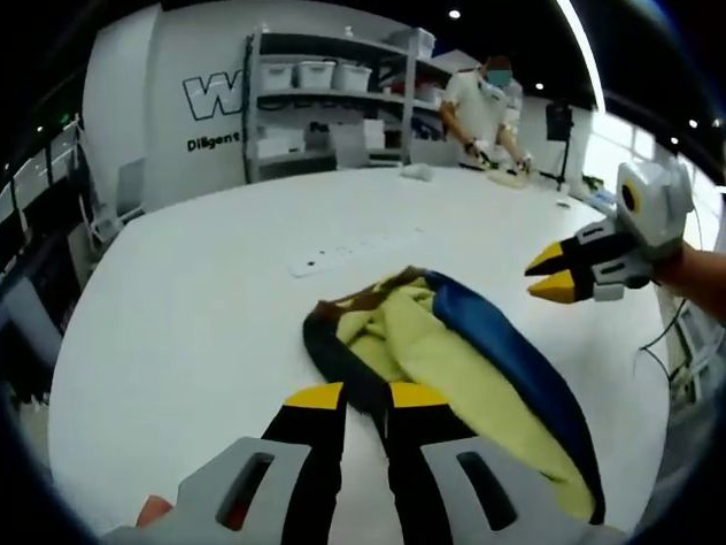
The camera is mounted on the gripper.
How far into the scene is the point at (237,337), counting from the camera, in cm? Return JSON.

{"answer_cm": 22.6}

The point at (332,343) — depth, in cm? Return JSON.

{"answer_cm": 21.0}

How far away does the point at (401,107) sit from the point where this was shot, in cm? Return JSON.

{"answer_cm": 243.2}

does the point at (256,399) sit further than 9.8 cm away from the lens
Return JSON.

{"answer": true}

